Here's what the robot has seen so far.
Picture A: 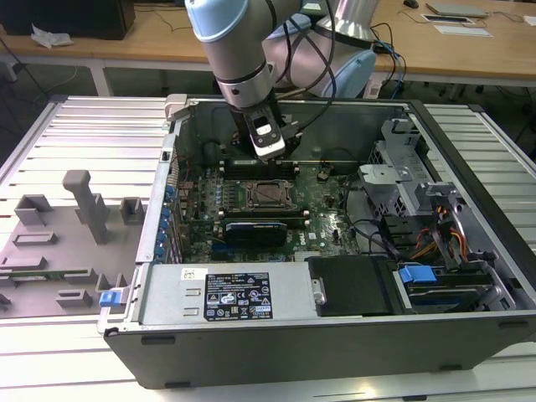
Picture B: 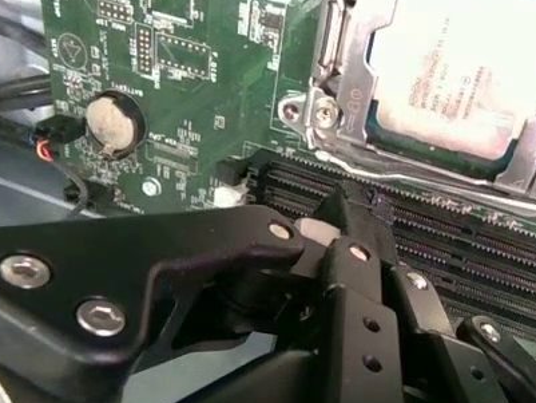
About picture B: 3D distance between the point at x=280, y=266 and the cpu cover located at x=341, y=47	74 mm
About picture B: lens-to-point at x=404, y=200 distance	170 mm
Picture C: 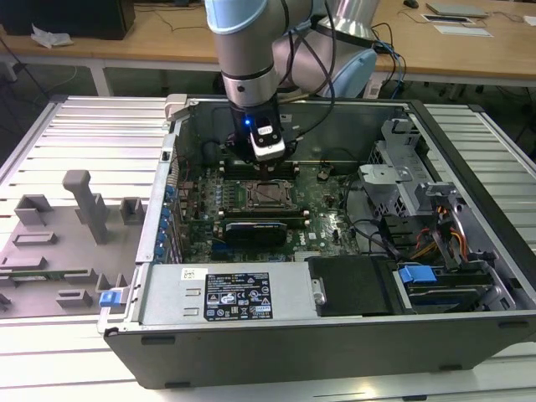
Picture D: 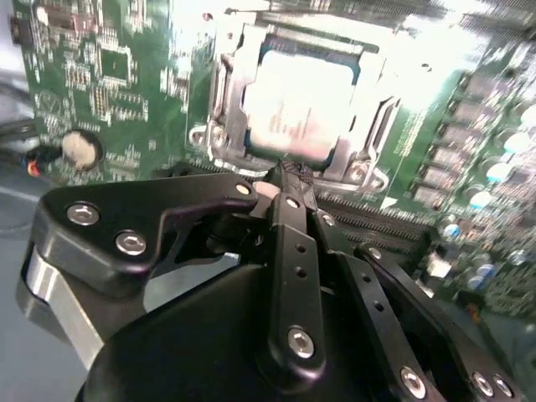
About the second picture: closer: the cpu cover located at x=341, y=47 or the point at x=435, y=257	the cpu cover located at x=341, y=47
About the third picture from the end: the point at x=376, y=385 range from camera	75 mm
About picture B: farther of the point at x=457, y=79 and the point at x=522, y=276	the point at x=522, y=276
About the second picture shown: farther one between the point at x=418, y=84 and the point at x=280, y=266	the point at x=418, y=84
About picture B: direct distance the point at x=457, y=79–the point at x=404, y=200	44 mm
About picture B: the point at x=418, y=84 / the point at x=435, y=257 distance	60 mm
